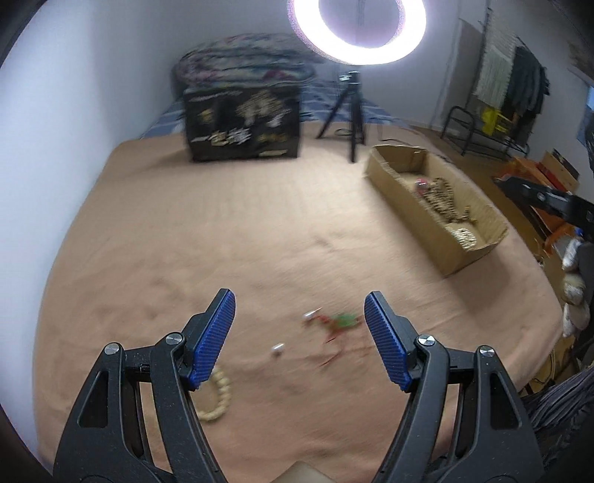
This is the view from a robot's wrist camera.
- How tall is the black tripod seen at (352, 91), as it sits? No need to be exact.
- about 18cm
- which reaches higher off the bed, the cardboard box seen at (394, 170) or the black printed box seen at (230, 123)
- the black printed box
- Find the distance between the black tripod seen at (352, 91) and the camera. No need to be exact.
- about 41cm
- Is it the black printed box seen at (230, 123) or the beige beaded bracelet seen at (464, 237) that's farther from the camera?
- the black printed box
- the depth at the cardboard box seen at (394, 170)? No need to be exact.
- about 43cm
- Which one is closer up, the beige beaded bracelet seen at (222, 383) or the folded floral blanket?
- the beige beaded bracelet
